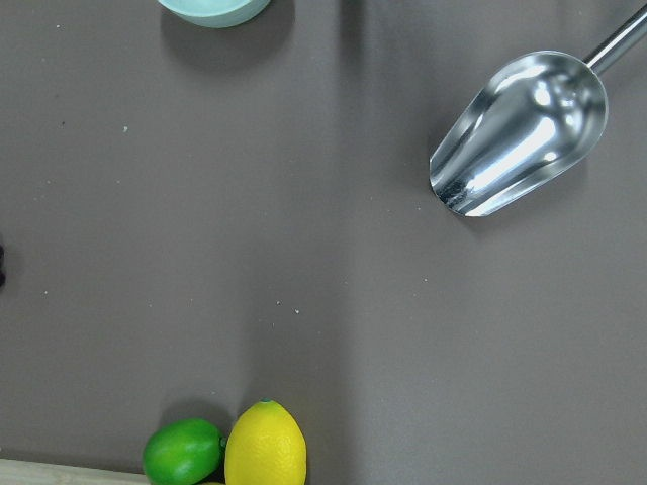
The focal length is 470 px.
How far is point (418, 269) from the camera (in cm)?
41.7
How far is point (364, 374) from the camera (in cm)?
41.5
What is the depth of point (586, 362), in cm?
39.3
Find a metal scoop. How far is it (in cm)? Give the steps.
Position in the image: (521, 136)
Endpoints: (517, 59), (577, 162)
Span in pixels = sqrt((577 - 517)**2 + (162 - 59)**2) = 119 px
Physical span ~ 9.7 cm
Depth = focal length * physical span / span in pixels = 470 * 9.7 / 119 = 38.3 cm
